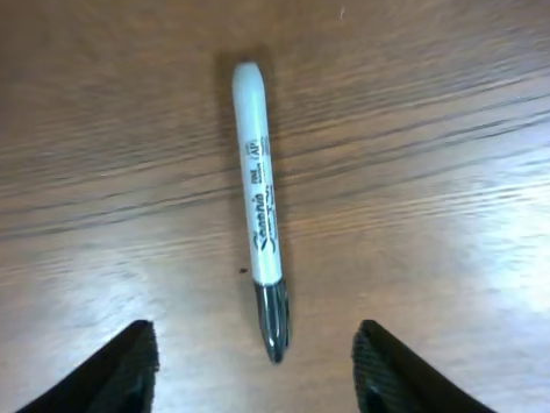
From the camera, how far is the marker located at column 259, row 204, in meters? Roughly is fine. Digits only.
0.14
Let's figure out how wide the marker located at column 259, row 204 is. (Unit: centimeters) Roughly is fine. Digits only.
1
